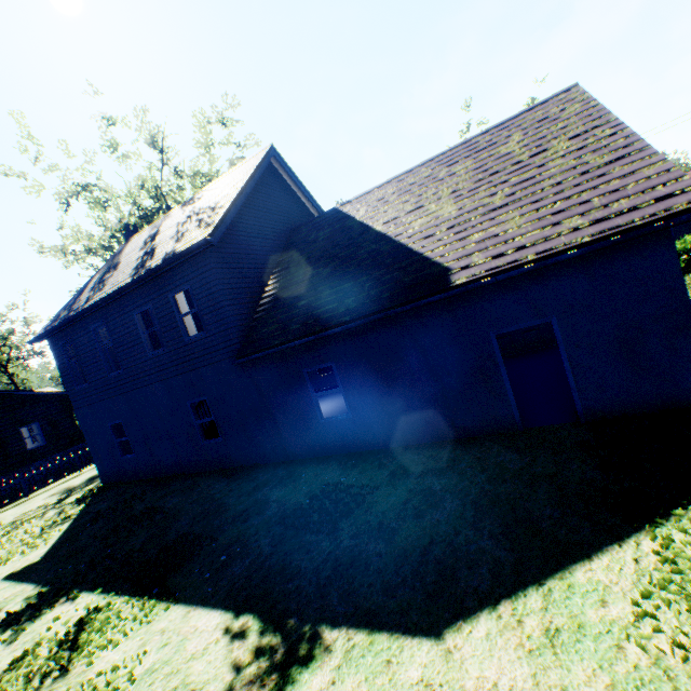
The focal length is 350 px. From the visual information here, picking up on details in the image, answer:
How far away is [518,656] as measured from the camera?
3.20 metres

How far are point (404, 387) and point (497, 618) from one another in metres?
5.19

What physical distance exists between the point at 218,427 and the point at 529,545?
966 cm

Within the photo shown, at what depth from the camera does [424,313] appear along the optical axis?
791 cm

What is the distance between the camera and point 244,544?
6633 millimetres

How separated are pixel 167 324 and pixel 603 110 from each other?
13.6 meters

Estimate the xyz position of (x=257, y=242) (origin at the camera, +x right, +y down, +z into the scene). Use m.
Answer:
(-3.18, -3.72, 12.47)

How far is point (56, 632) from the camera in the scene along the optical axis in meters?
5.76

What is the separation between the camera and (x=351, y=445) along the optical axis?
31.0 feet

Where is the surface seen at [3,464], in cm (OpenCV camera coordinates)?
(-2102, 734, 2125)

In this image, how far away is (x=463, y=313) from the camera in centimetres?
756

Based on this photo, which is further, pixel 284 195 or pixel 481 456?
pixel 284 195

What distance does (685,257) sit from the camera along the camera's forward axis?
66.5 ft

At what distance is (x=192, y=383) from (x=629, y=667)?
1159 cm

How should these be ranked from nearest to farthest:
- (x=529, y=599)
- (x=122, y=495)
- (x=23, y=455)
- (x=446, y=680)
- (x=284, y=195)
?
1. (x=446, y=680)
2. (x=529, y=599)
3. (x=122, y=495)
4. (x=284, y=195)
5. (x=23, y=455)

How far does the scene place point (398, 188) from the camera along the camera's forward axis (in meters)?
11.7

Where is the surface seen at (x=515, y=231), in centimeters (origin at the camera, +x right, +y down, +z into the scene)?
(361, -242, 733)

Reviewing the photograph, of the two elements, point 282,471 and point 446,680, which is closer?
point 446,680

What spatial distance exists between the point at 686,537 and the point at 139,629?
24.2 feet

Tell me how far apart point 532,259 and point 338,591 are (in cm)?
648

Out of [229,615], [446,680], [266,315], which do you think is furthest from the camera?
[266,315]

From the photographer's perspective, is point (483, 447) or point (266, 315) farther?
point (266, 315)

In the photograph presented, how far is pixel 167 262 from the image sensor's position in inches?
409
